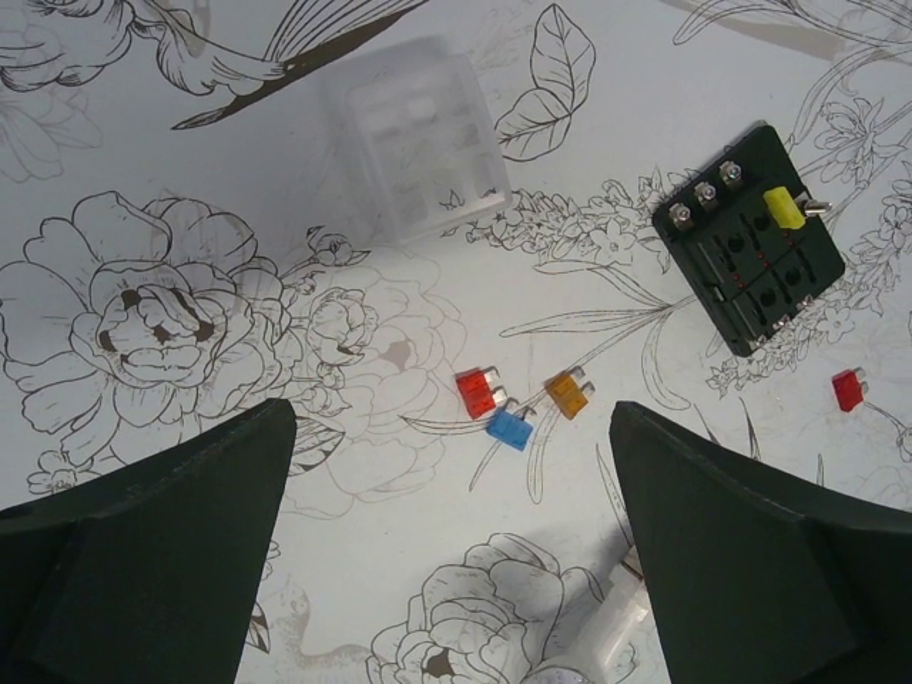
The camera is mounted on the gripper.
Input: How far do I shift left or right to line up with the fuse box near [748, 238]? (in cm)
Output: Something like 13.3 centimeters to the right.
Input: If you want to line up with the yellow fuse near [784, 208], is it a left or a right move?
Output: The yellow fuse near [784, 208]? right.
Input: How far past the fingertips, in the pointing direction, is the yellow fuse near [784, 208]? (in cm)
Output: Around 10.9 centimeters forward.
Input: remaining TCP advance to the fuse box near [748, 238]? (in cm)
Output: Looks like 10.6 centimeters.
